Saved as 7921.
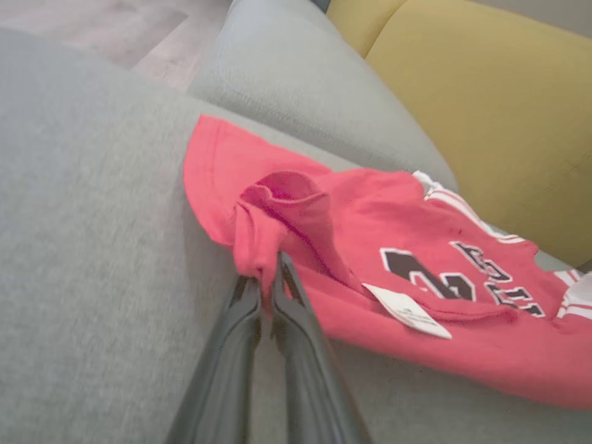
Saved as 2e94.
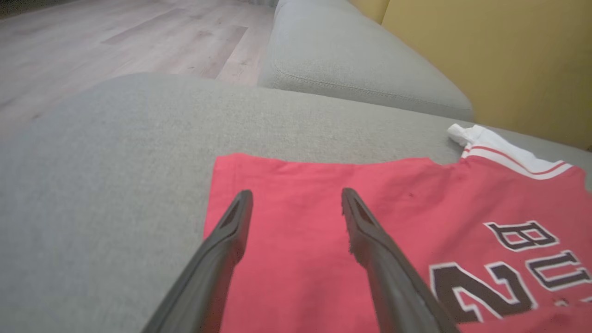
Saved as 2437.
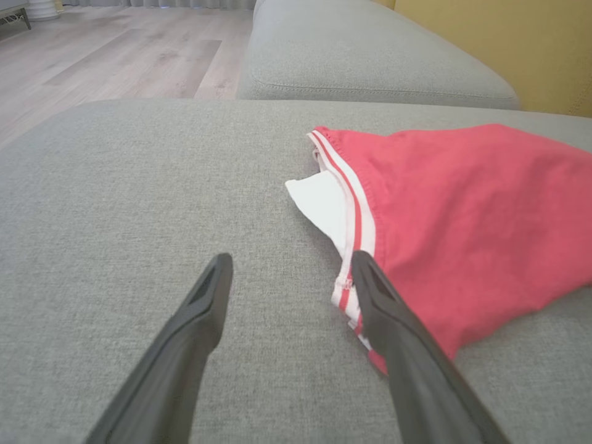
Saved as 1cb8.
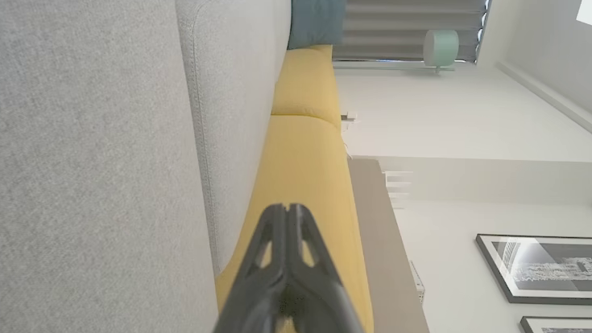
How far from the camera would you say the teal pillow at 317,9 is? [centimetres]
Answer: approximately 267.2 cm
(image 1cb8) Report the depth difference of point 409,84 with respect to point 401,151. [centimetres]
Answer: approximately 99.4 cm
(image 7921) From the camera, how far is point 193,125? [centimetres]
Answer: approximately 24.0 cm
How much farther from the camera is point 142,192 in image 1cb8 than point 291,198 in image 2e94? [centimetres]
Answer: 10.6 cm
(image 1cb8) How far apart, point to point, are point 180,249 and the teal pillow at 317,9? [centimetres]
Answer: approximately 258.3 cm
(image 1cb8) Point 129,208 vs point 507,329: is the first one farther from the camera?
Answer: no
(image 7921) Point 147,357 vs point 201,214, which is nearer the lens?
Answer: point 147,357
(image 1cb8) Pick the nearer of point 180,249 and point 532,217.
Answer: point 180,249
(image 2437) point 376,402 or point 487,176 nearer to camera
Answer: point 376,402
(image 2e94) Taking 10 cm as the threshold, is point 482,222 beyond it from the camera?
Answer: yes
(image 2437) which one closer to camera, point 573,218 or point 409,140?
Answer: point 573,218
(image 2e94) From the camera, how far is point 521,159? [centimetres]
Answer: approximately 24.5 cm
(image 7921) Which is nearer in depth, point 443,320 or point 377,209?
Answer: point 443,320
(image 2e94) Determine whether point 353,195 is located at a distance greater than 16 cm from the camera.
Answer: no
